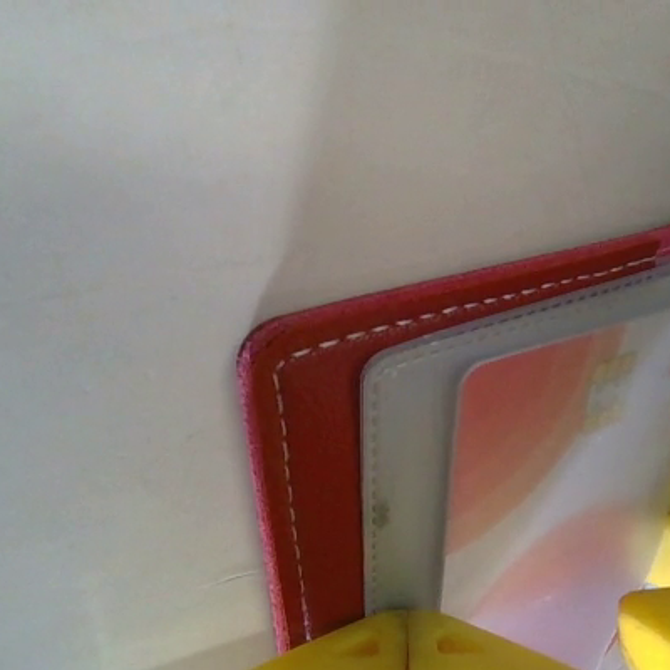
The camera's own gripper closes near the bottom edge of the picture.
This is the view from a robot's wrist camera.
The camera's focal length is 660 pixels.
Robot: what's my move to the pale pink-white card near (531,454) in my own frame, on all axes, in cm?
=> Right 1.7 cm, then up 2.6 cm, then forward 0.9 cm.
